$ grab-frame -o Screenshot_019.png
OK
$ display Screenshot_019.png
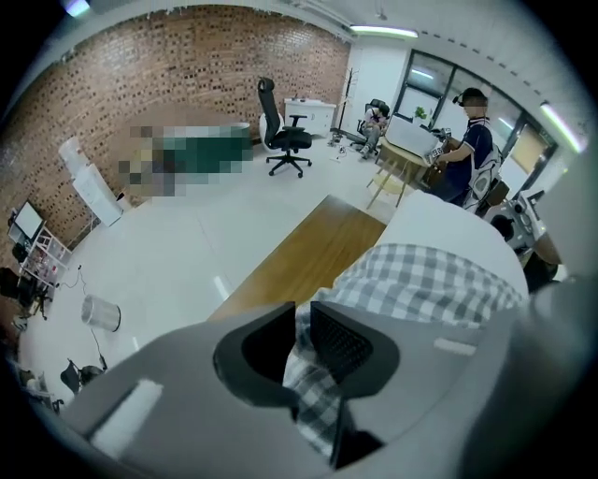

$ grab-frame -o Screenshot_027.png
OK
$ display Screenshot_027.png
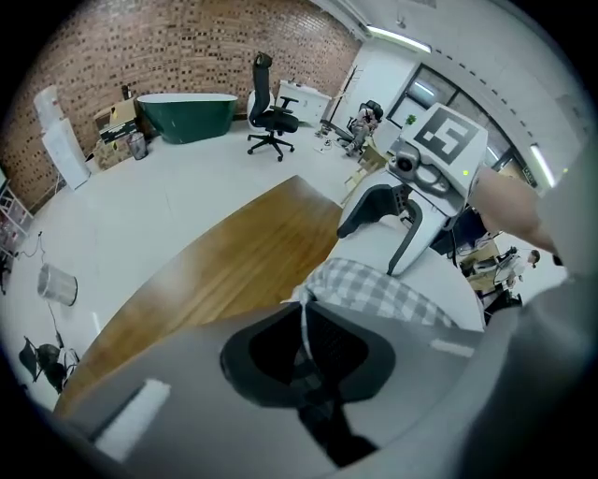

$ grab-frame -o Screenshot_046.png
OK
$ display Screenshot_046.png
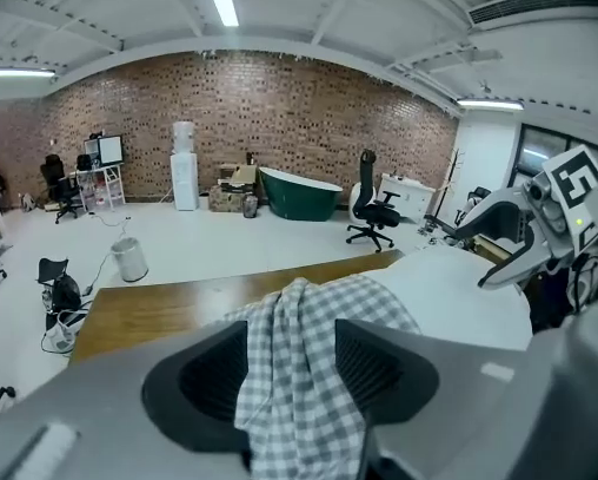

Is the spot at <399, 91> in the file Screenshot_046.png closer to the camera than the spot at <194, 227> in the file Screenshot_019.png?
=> No
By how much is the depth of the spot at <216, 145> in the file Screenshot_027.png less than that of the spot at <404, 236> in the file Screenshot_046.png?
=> 4.1 ft
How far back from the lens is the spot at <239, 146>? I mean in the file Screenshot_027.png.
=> Around 5.3 ft
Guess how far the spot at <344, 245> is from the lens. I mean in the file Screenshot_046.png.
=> Around 7.0 ft
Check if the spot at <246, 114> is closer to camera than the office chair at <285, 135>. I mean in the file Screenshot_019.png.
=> No
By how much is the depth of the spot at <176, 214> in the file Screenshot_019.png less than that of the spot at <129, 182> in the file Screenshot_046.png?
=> 3.2 ft
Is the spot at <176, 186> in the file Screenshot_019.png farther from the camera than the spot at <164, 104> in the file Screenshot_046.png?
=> No
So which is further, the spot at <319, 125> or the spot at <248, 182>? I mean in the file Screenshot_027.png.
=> The spot at <319, 125>
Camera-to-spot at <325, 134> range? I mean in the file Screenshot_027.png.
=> Around 9.4 ft
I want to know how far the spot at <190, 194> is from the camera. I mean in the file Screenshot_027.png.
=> Around 3.5 ft
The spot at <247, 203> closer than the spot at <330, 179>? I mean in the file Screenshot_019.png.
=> Yes
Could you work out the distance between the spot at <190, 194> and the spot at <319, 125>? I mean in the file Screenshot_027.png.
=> Around 11.3 ft
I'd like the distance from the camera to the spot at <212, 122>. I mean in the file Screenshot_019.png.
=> Around 5.4 ft
